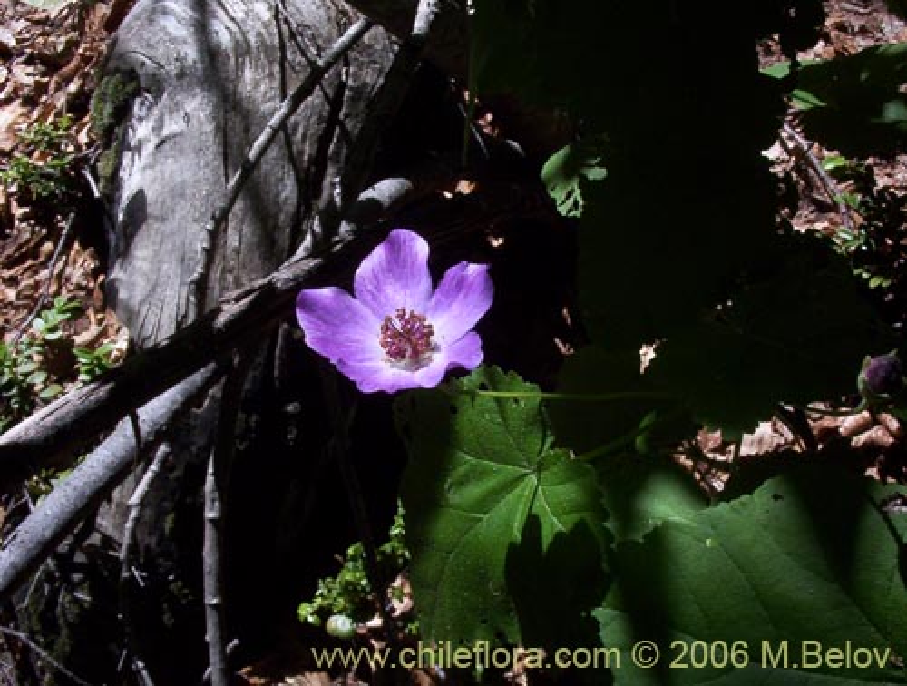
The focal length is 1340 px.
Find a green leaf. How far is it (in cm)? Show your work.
Location: (496, 518)
Opposite edges: (456, 383), (536, 645)
Size in the image = sqrt((536 - 456)**2 + (645 - 383)**2) = 274 px
Real size ~ 7.2 cm
Distance from the camera = focal length * real size / size in the image = 1340 * 7.2 / 274 = 35.2 cm
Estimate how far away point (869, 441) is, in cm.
46.2
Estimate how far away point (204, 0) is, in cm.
52.4
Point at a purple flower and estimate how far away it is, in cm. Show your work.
Location: (398, 318)
Opposite edges: (305, 334), (490, 302)
Size in the image = sqrt((490 - 305)**2 + (334 - 302)**2) = 188 px
Real size ~ 5.4 cm
Distance from the camera = focal length * real size / size in the image = 1340 * 5.4 / 188 = 38.5 cm
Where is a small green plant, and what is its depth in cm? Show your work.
Location: (356, 583)
Opposite edges: (312, 625), (403, 534)
Size in the image = sqrt((403 - 312)**2 + (625 - 534)**2) = 129 px
Real size ~ 4.5 cm
Distance from the camera = focal length * real size / size in the image = 1340 * 4.5 / 129 = 46.7 cm
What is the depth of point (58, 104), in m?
0.613
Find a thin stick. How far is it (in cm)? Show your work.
Location: (260, 153)
Opposite edges: (187, 320), (365, 19)
Size in the image = sqrt((365 - 187)**2 + (320 - 19)**2) = 350 px
Real size ~ 11.7 cm
Distance from the camera = focal length * real size / size in the image = 1340 * 11.7 / 350 = 44.8 cm
